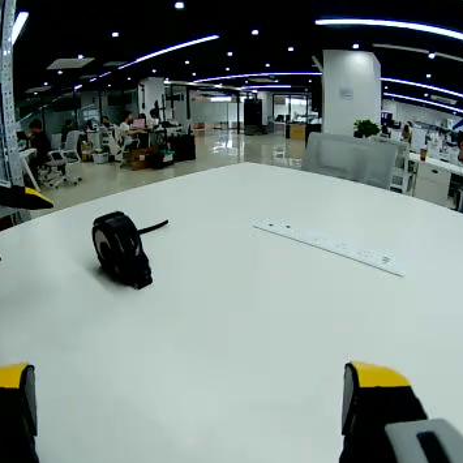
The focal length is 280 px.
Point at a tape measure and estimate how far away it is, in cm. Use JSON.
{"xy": [121, 249], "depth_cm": 34.5}
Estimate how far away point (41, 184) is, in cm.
417.7
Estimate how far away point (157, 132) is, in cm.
485.7
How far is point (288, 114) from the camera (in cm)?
526.1
